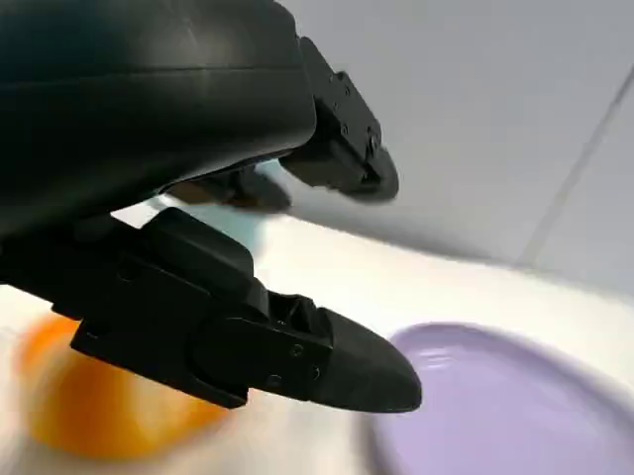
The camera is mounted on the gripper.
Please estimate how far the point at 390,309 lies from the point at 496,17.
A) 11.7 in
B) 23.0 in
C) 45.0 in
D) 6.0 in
A
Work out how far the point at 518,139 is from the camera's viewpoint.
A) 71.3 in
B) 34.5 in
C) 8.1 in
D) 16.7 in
D
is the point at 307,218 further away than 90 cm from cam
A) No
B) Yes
A
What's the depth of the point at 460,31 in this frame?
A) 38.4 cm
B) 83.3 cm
A
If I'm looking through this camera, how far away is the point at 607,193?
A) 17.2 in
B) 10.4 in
A
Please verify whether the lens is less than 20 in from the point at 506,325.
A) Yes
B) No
A
